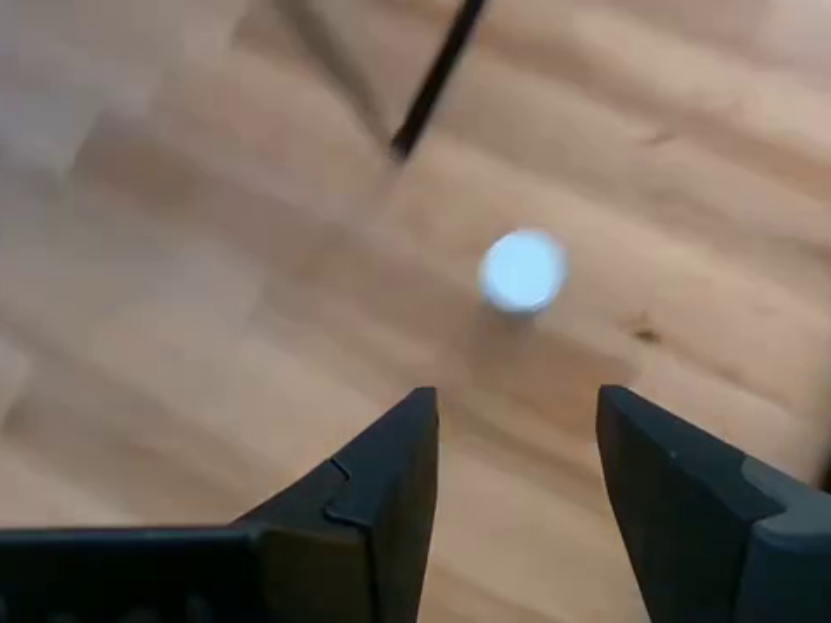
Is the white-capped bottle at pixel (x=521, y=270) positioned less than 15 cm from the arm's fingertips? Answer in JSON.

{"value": true}

